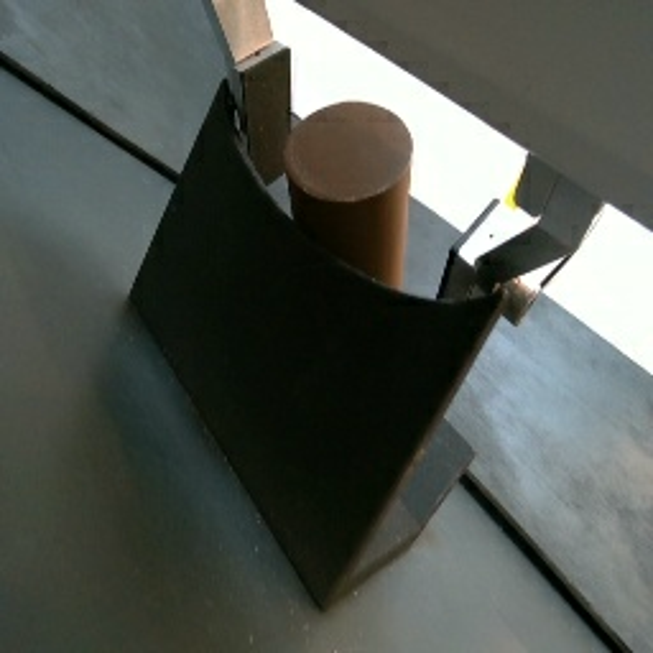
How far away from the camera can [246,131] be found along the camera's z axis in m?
0.14

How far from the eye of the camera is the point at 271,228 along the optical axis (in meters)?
0.13

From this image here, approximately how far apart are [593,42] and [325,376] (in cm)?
7.9

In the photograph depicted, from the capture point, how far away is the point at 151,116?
1.328 ft

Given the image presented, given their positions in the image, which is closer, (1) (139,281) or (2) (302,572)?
(2) (302,572)

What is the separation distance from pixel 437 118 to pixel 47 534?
0.63 m

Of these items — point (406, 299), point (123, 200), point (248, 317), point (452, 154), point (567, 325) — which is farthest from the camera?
point (452, 154)

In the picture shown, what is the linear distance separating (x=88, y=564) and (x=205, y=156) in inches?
4.40

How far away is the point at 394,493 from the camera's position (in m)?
0.10

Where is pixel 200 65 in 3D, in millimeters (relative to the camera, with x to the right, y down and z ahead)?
(-141, -235, 469)

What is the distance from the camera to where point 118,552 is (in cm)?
7.8

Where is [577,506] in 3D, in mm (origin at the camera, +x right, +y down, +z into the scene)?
(187, 96, 286)

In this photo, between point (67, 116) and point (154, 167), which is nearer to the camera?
point (67, 116)

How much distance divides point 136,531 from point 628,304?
47.7 centimetres

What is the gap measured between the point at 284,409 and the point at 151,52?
0.41 meters

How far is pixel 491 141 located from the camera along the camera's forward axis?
0.56 meters

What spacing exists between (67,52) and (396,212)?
0.35 meters

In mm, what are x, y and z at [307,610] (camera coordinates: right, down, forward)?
(-3, 53, 99)

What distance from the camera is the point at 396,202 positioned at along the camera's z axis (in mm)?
120

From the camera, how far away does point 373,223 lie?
0.12m

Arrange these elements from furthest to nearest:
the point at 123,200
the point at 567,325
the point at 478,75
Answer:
the point at 567,325
the point at 123,200
the point at 478,75

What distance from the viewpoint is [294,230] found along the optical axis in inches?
4.84

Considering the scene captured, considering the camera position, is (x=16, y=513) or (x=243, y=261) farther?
(x=243, y=261)
